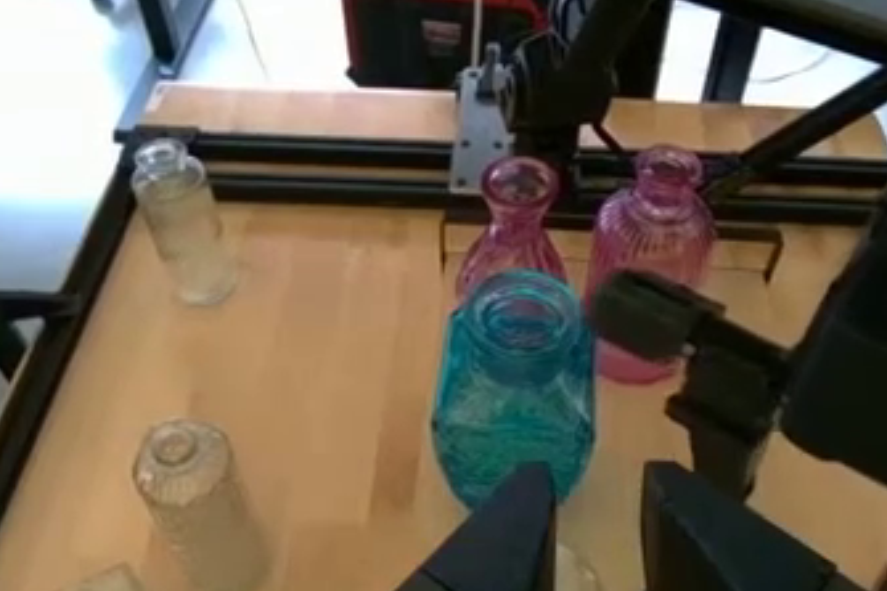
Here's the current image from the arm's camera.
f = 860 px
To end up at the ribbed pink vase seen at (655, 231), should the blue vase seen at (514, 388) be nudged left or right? right
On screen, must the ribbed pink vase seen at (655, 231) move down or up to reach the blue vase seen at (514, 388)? down
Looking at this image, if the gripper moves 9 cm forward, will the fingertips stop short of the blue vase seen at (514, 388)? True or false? True.
